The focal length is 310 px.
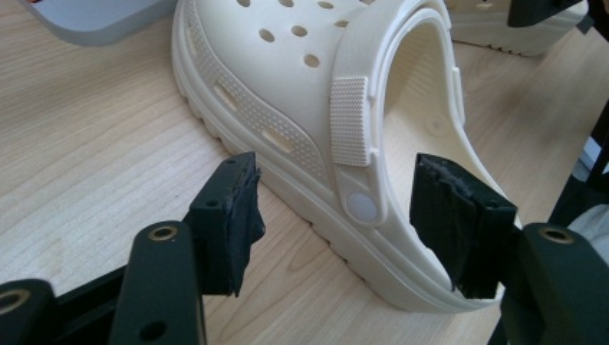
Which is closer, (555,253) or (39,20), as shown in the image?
(555,253)

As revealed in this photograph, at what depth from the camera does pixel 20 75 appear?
0.168m

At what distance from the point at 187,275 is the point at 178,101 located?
6.30 inches

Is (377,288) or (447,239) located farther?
(377,288)

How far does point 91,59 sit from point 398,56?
0.180 m

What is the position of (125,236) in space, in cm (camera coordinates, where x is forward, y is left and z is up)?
(15.8, 9.1, -3.2)

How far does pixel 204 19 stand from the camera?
15.7 cm

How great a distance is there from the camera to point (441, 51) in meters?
0.160

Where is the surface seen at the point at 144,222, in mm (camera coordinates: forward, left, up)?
(163, 84, -26)

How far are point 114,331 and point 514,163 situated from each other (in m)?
0.317

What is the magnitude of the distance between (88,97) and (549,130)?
1.290ft

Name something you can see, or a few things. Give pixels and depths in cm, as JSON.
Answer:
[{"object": "cream clog", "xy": [323, 114], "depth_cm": 14.2}]

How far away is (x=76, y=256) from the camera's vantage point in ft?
0.485

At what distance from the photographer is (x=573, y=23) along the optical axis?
0.312 m

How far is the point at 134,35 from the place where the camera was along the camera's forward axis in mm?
198

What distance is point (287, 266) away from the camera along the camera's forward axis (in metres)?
0.179

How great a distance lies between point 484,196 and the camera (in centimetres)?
7.6

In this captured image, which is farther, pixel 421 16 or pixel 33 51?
pixel 33 51
